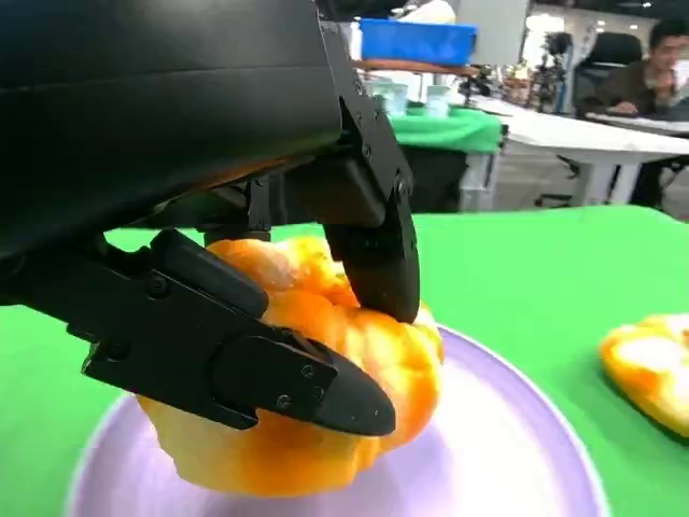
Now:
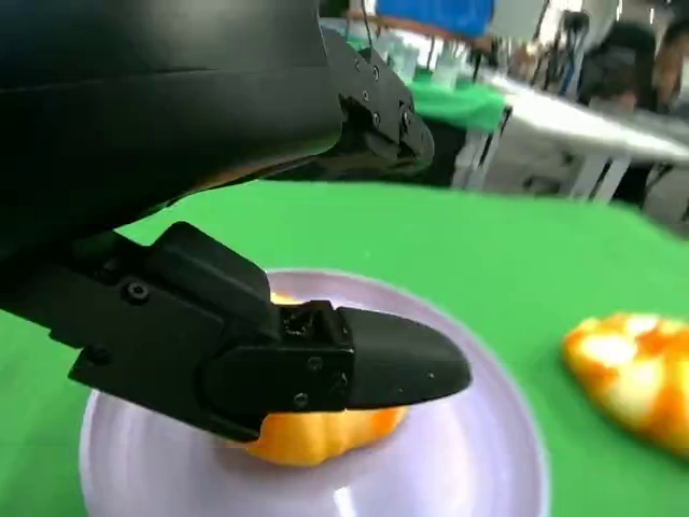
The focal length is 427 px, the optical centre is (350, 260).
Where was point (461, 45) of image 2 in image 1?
[450, 78]
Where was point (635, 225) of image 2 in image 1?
[656, 223]
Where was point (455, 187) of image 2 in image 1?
[464, 212]
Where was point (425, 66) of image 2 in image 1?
[416, 100]
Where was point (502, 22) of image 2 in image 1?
[486, 51]
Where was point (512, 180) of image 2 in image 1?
[522, 200]
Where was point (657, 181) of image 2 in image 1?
[672, 180]
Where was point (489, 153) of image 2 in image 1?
[492, 175]
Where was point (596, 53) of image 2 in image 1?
[585, 67]
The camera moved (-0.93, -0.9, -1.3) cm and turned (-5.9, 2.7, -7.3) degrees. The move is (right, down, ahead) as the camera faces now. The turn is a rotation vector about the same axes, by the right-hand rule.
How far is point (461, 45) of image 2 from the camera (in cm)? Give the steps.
Match in image 1: (450, 78)
Lens distortion: small
Corrected for the turn = (450, 78) rotated by (5.9, -2.7, 7.3) degrees = (459, 40)
Parallax in y = 40 - 45 = -5 px, too small to triangulate
Estimated depth ≈ 88.0 cm
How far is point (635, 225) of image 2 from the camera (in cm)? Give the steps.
Match in image 1: (656, 223)
Lens distortion: small
Corrected for the turn = (656, 223) rotated by (5.9, -2.7, 7.3) degrees = (634, 218)
Parallax in y = 218 - 225 = -7 px, too small to triangulate
Estimated depth ≈ 57.2 cm
